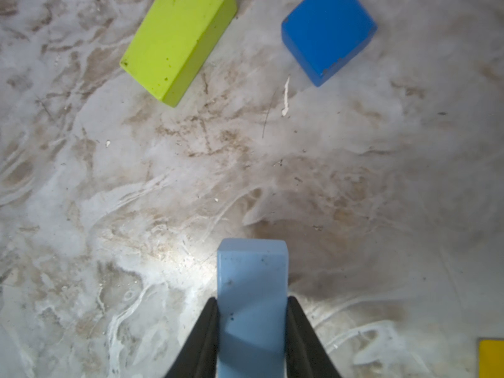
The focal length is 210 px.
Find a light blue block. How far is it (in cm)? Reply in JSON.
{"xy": [251, 260], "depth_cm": 8.5}
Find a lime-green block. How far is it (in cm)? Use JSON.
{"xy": [182, 28], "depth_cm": 10.4}
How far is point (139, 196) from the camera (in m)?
0.13
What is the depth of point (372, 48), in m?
0.10
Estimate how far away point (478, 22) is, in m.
0.10
